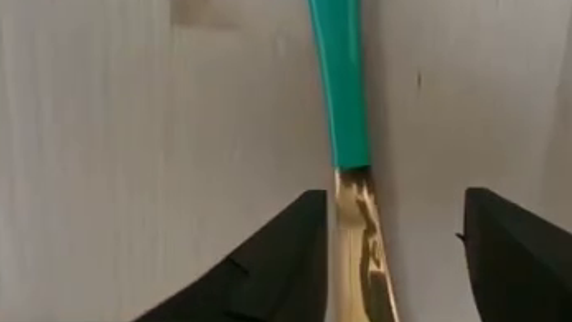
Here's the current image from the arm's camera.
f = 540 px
Taking depth into account, the single utensil at pixel (335,30) and point (529,250) are 0.068 metres apart.
Taking depth into account, point (173,240) and point (73,279) are 0.031 metres apart.
Taking depth into account, point (310,195) and point (564,182) are 0.069 metres apart.
Taking depth into account, point (215,99) and point (290,175) are 0.027 metres apart.
The range from the camera to point (529,250) is 0.074 metres.
As far as I can tell, the single utensil at pixel (335,30) is 0.121 metres from the camera.
